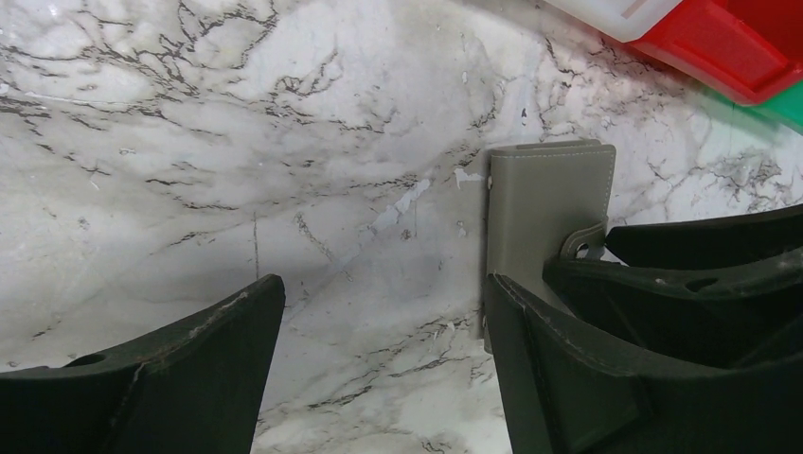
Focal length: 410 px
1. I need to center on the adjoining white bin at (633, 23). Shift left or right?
right
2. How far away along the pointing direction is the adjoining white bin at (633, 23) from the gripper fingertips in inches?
3.9
